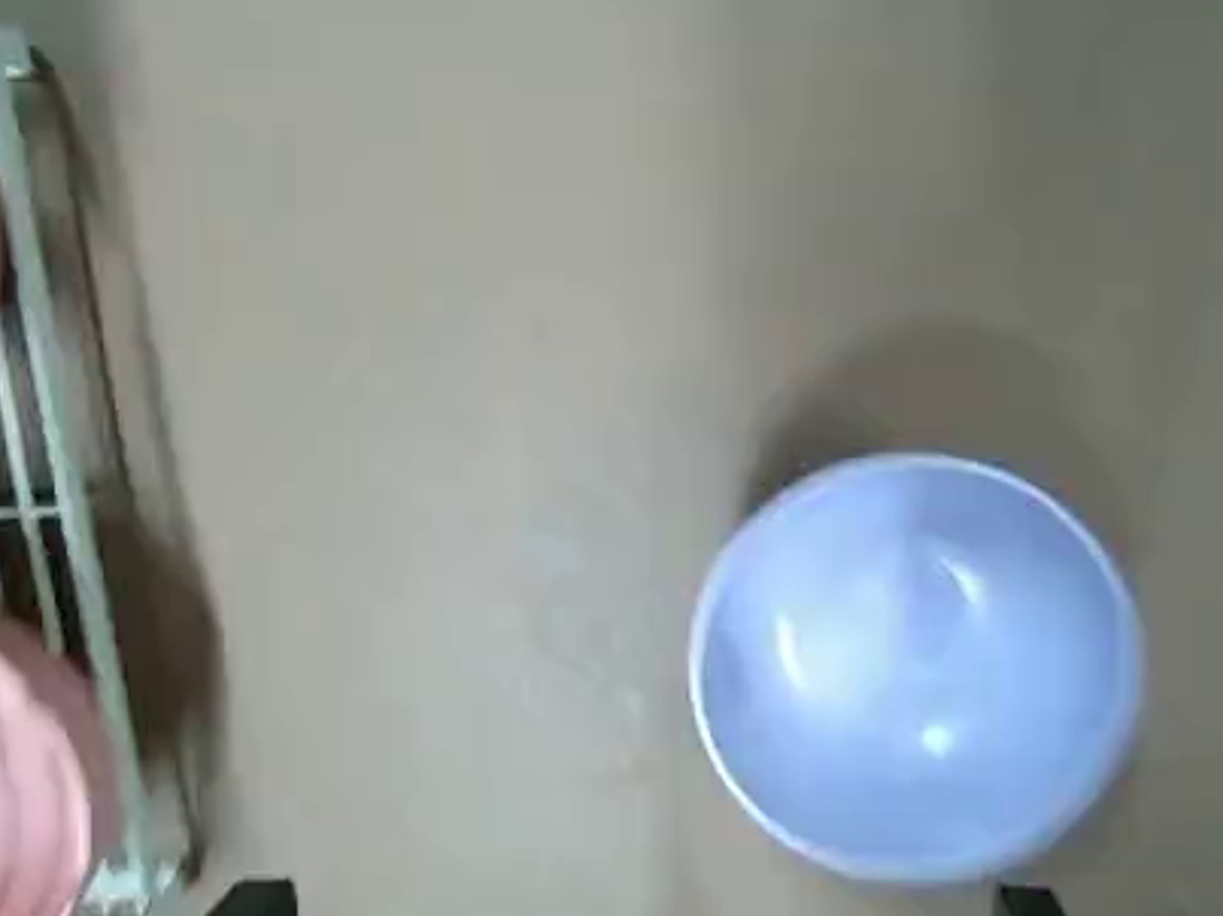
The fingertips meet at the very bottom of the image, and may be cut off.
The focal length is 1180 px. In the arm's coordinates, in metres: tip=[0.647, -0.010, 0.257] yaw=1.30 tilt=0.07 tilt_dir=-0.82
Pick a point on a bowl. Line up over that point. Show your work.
Bowl: at (914, 641)
Where the gripper would land: (725, 556)
Offset right in the image ≈ 0.063 m
Offset up in the image ≈ -0.036 m
Image right, in the arm's axes = (cos(yaw), sin(yaw)) = (cos(1.30), sin(1.30)) = (0.267, 0.964)
Image up, in the arm's axes = (-sin(yaw), cos(yaw)) = (-0.964, 0.267)
Move = offset right × image right + offset up × image up = 0.063 × (0.267, 0.964) + (-0.036) × (-0.964, 0.267) = (0.052, 0.051) m
Target = tip + move = (0.647, -0.010) + (0.052, 0.051) = (0.699, 0.041) m
Distance to move = √(0.052² + 0.051²) = 0.073 m
Lined up already (within 0.02 m)? 0.073 ≥ 0.02, so no
